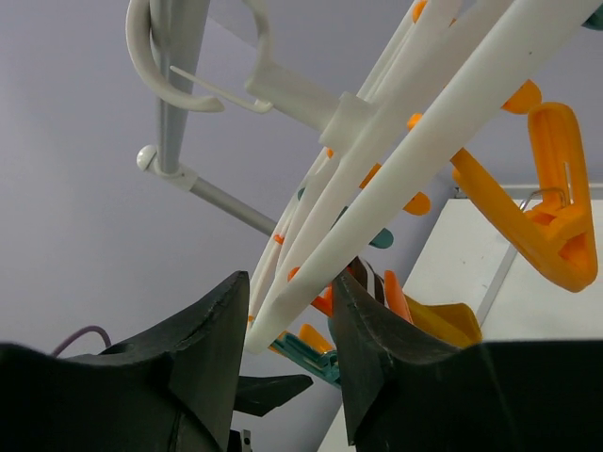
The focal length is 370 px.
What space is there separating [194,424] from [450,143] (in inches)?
3.34

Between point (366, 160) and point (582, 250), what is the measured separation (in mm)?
79

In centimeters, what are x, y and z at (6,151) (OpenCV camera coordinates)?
(-46.0, -12.0, 56.9)

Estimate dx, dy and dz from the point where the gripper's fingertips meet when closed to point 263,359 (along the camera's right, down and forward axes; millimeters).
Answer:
(-74, 240, 588)

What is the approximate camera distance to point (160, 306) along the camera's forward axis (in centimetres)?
66.7

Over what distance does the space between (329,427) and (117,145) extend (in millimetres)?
691

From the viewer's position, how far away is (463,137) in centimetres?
8.9

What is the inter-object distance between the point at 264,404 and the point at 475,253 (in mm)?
474

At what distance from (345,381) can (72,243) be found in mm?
640

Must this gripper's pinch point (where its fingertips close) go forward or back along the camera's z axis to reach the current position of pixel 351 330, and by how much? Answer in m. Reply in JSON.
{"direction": "back", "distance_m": 0.058}

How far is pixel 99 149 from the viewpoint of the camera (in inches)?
23.97

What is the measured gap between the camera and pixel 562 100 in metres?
0.423

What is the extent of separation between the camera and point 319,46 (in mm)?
579

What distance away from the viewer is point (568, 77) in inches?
15.40

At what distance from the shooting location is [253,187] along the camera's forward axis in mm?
700

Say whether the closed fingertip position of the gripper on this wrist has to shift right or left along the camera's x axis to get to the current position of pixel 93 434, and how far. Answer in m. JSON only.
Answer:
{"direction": "left", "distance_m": 0.021}

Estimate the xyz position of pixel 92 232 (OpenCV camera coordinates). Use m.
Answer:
(-0.352, 0.006, 0.617)

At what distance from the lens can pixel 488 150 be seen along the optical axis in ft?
1.975

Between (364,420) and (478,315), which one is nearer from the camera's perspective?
(364,420)

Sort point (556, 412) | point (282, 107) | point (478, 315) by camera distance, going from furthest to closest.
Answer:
point (478, 315) → point (282, 107) → point (556, 412)

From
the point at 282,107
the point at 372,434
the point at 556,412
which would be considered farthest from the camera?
the point at 282,107

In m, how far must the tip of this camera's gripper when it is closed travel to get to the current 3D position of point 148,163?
0.283

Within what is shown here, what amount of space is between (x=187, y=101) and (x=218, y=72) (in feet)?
1.845

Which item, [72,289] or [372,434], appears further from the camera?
[72,289]

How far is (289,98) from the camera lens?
14.8cm

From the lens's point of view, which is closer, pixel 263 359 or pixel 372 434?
pixel 372 434

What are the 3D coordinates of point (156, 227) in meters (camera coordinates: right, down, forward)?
(-0.258, -0.002, 0.653)
